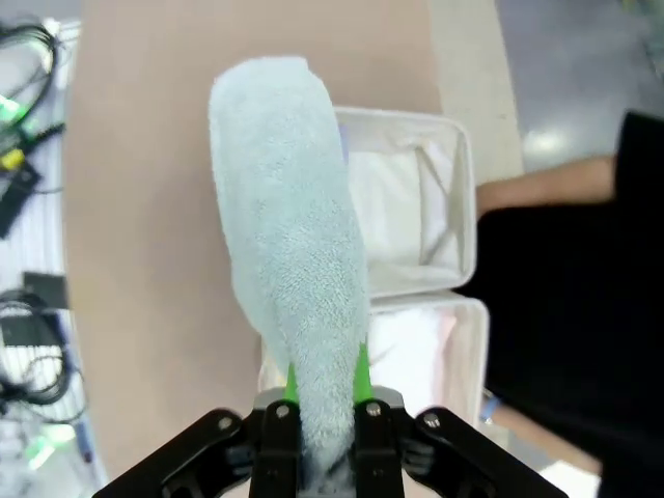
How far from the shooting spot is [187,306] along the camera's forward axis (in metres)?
0.495

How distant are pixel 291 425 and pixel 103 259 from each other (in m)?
0.475

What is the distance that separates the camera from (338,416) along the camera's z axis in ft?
0.352

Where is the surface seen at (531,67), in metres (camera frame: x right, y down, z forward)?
(1.127, -1.078, 1.741)

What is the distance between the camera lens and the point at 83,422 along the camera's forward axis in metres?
0.577

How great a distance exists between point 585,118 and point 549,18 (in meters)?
0.705

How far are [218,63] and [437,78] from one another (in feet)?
1.185

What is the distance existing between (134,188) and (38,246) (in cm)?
29.0

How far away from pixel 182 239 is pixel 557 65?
236.5cm

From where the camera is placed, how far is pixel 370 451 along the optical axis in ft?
0.285

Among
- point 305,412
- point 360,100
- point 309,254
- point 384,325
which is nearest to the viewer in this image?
point 305,412

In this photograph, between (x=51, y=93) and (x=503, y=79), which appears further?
(x=503, y=79)

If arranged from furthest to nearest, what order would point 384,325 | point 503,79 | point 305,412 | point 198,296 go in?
point 503,79, point 198,296, point 384,325, point 305,412

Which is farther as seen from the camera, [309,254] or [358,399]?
[309,254]

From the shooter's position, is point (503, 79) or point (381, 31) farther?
point (503, 79)

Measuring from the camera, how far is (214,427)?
95 mm

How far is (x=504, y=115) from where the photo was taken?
1666 millimetres

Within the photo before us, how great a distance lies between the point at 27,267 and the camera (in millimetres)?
536

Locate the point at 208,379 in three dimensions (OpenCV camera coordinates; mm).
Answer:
(-182, 176, 508)

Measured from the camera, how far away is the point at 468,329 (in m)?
0.493

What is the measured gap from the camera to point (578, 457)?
1.492 feet

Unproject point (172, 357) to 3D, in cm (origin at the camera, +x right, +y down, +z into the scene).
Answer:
(-22.9, 14.2, 49.2)

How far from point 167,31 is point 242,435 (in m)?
0.574
